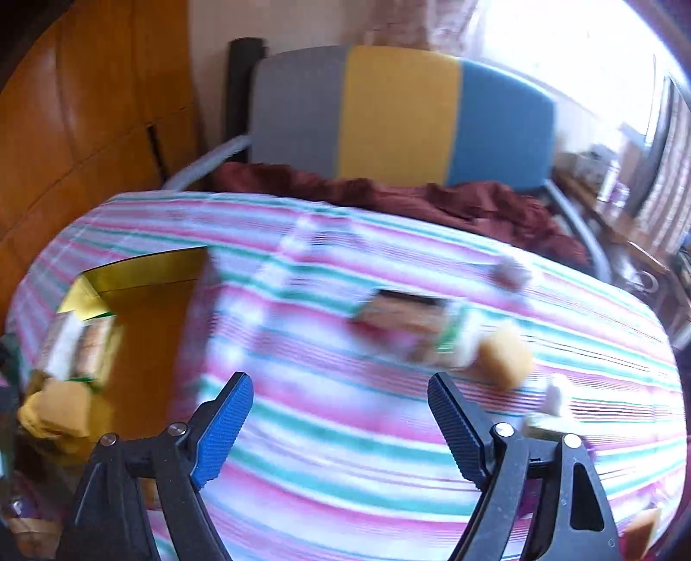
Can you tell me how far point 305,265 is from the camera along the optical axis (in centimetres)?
34.3

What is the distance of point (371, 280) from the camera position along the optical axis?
1.060 feet

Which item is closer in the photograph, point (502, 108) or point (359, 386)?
point (359, 386)

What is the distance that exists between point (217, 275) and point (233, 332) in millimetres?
69

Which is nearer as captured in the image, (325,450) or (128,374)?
(325,450)

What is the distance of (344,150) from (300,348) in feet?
2.60

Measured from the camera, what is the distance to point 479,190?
49.0cm

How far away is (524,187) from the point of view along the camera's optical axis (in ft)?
2.30

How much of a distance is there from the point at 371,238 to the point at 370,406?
0.788 feet

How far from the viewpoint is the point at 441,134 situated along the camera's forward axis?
2.269ft

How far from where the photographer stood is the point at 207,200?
0.47m

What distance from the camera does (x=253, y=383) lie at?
234 millimetres

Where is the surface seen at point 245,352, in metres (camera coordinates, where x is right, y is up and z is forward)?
(-0.097, -0.053, 0.258)

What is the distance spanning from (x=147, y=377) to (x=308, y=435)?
0.19m

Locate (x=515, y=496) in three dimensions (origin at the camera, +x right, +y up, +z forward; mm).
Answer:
(43, -48, 40)

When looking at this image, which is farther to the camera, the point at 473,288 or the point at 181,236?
the point at 181,236

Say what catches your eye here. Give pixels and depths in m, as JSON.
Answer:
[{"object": "gold tray", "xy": [143, 270], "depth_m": 0.294}, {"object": "wrapped snack bar", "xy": [410, 326], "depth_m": 0.239}, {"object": "striped tabletop", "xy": [345, 452], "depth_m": 0.195}]

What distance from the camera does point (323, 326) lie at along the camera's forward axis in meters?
0.28
